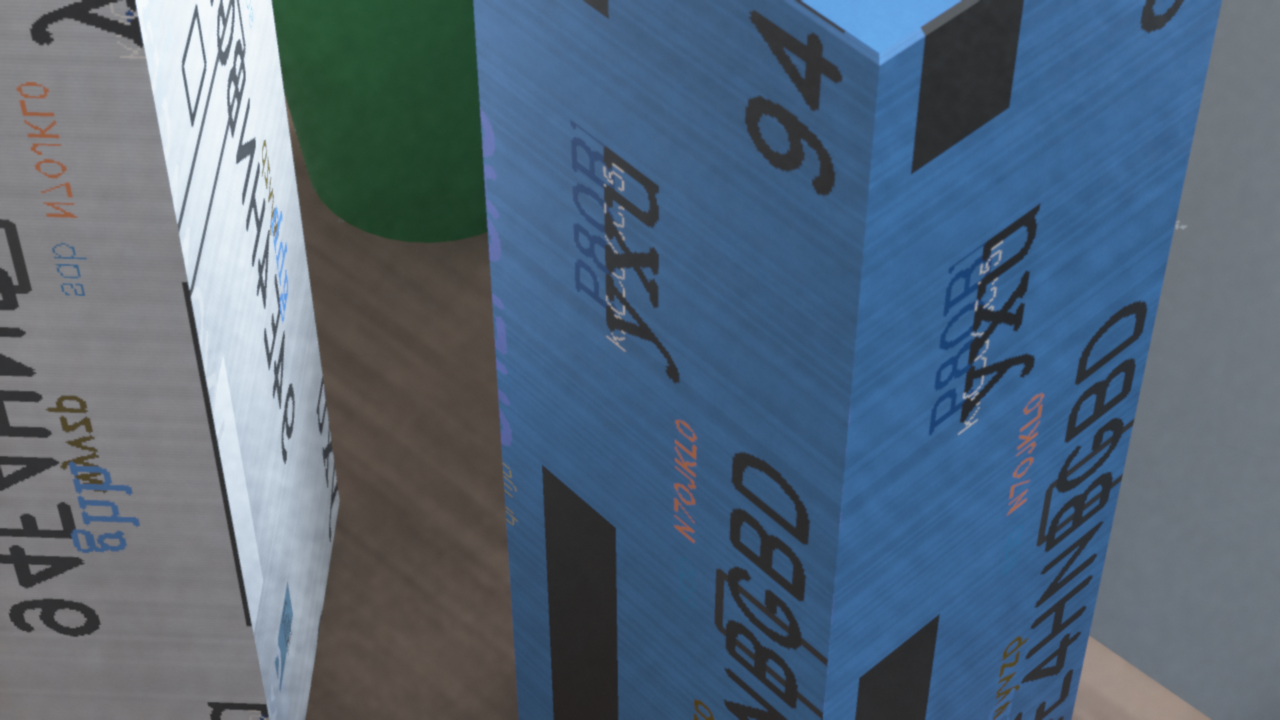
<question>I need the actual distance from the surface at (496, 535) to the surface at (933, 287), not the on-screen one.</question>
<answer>Looks like 8.0 inches.</answer>
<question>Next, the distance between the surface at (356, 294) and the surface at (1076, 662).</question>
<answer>About 7.4 inches.</answer>
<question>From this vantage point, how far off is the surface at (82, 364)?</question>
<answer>Estimated at 15.0 inches.</answer>
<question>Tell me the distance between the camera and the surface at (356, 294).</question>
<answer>That's 22.0 inches.</answer>
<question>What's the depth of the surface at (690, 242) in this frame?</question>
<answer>I'd estimate 13.4 inches.</answer>
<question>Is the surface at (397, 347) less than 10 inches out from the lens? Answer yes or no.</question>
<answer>No.</answer>
